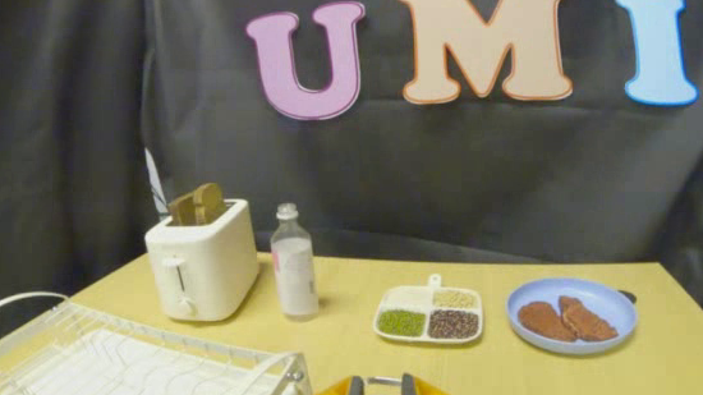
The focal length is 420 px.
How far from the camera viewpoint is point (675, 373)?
359 millimetres

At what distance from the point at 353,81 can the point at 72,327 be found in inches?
31.98

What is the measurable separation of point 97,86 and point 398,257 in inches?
38.11

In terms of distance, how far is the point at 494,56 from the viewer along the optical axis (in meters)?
0.788

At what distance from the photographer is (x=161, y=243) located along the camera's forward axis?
23.03 inches

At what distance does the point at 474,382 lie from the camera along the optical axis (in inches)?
17.36

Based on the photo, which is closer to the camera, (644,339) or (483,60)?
(644,339)

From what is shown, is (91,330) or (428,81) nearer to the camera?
(91,330)

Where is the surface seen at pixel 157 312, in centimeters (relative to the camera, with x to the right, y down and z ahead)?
(-35.5, 23.1, 67.3)

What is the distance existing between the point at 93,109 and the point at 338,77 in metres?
0.676

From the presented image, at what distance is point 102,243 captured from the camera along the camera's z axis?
1.015 meters

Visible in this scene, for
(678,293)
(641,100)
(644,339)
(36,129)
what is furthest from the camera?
(36,129)

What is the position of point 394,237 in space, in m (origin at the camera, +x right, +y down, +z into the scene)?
(0.099, 0.106, 0.971)

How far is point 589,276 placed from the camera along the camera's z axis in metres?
0.645

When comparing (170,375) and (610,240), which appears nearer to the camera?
(170,375)

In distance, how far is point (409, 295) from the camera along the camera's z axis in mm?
650

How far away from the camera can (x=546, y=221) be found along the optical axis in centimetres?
81.6

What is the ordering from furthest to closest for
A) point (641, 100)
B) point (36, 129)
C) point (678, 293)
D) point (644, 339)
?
1. point (36, 129)
2. point (641, 100)
3. point (678, 293)
4. point (644, 339)

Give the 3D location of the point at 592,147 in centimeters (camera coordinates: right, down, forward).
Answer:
(48.9, -12.5, 75.0)

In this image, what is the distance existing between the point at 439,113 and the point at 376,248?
393 millimetres

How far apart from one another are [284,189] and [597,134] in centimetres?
74.2

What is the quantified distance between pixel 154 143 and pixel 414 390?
3.948 ft

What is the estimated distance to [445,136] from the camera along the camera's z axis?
865 millimetres
